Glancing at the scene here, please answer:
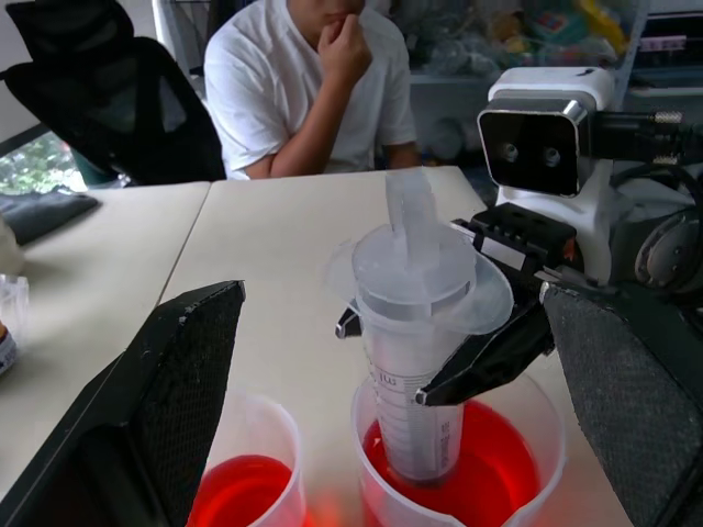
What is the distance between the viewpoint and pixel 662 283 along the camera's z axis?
258 millimetres

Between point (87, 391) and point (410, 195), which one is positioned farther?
point (410, 195)

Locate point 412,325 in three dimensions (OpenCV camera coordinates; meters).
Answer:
(0.018, 0.017, 0.128)

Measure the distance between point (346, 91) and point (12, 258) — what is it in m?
0.581

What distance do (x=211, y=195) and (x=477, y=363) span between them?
0.562m

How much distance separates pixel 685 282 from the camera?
25.9cm

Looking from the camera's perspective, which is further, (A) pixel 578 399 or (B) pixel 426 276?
(B) pixel 426 276

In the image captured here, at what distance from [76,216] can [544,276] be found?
0.622 m

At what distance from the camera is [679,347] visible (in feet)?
0.211

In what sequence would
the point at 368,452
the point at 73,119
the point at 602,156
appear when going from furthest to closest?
the point at 73,119, the point at 368,452, the point at 602,156

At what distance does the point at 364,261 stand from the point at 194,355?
2.72 inches

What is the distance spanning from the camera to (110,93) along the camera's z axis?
45.18 inches

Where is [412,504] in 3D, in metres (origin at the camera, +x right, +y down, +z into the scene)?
(0.023, 0.089, 0.161)

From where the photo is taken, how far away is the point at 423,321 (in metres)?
0.126

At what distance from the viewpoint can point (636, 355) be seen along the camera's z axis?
6.7cm

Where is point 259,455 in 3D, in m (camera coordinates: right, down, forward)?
(-0.051, 0.105, 0.238)

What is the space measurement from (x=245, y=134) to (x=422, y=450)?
0.769 m

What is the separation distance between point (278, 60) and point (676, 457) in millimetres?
886

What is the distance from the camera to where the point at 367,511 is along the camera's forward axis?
197 mm

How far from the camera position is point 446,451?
19.3 cm

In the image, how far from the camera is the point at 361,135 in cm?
95.9

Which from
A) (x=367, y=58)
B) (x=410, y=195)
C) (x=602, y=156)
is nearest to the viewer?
(x=410, y=195)

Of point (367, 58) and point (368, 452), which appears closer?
point (368, 452)
